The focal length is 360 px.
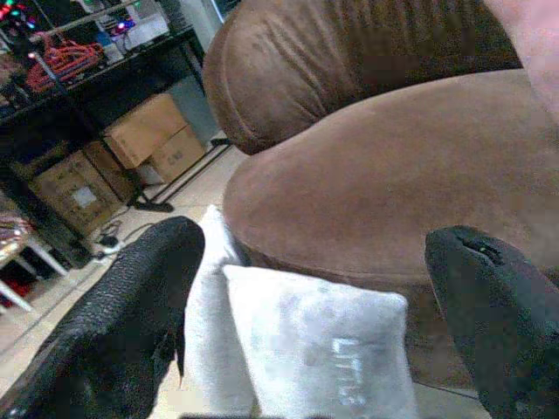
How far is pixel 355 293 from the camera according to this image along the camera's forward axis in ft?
1.273

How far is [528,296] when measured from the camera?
6.5 centimetres

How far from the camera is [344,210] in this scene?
475 millimetres

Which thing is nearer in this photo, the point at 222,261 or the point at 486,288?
the point at 486,288

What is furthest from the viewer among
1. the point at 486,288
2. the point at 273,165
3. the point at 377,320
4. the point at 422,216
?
the point at 273,165

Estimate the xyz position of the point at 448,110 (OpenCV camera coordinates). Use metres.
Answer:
(0.259, -0.156, 0.555)

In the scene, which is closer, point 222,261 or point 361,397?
point 361,397

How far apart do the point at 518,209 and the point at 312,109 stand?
21.24 inches

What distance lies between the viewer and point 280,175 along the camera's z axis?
0.611 metres

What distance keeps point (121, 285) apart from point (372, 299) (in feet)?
1.090

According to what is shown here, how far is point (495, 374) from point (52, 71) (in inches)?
73.69

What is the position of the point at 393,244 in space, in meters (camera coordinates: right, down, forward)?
(0.129, 0.041, 0.416)

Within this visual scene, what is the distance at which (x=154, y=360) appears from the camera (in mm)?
72

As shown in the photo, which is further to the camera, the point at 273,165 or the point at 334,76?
the point at 334,76

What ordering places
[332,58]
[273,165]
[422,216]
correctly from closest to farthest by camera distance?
1. [422,216]
2. [273,165]
3. [332,58]

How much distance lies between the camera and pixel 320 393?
1.239 ft

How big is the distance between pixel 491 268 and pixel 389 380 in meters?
0.341

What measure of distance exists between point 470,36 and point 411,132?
28.3cm

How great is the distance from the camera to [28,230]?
150.1 cm

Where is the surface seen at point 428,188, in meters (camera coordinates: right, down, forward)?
(0.176, -0.027, 0.432)

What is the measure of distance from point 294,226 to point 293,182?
93 millimetres

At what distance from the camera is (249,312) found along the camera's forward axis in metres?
0.455

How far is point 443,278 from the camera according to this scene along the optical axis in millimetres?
93
